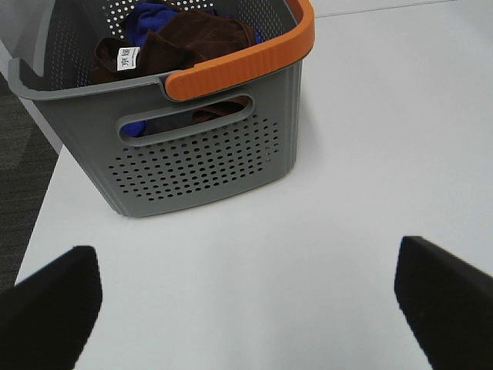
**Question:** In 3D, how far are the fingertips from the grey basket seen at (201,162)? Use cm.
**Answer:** 27.1 cm.

